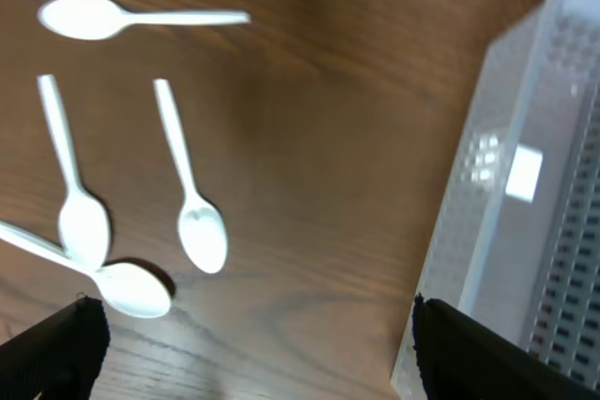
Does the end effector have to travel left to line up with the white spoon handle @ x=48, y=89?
Yes.
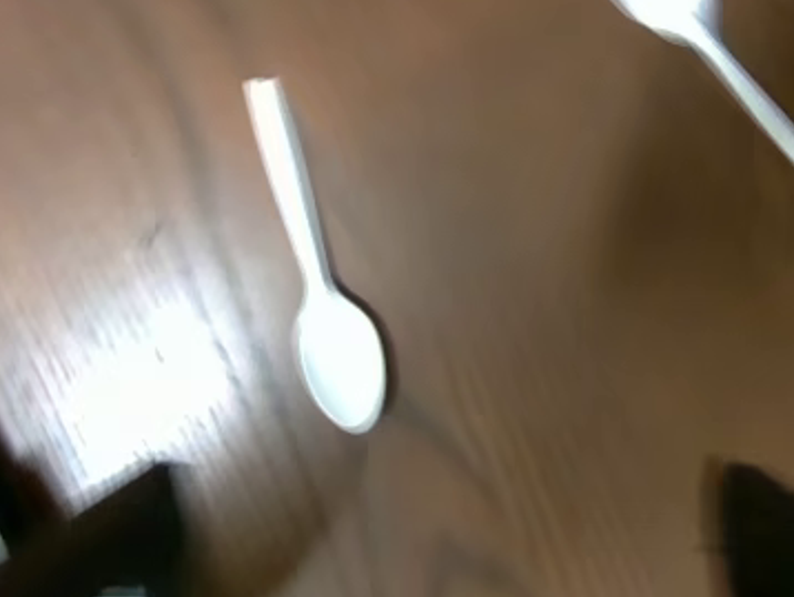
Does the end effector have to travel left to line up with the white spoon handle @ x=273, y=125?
Yes.
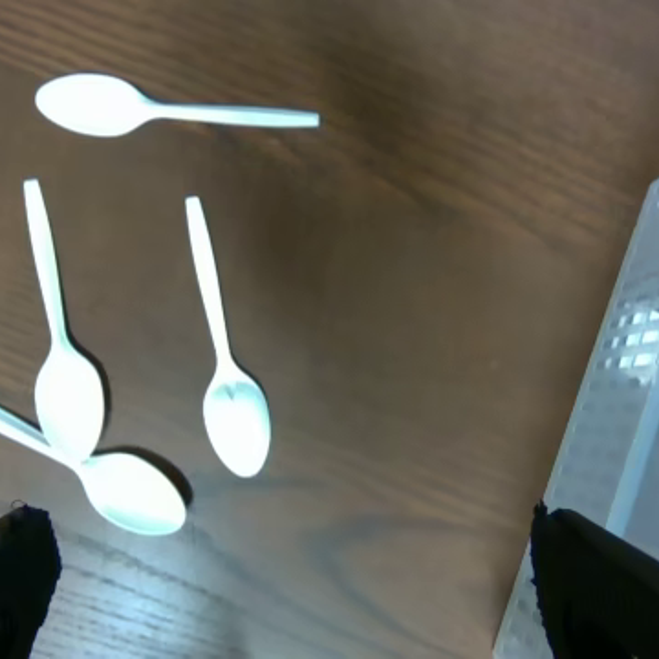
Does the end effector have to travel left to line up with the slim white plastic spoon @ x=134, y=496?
Yes.
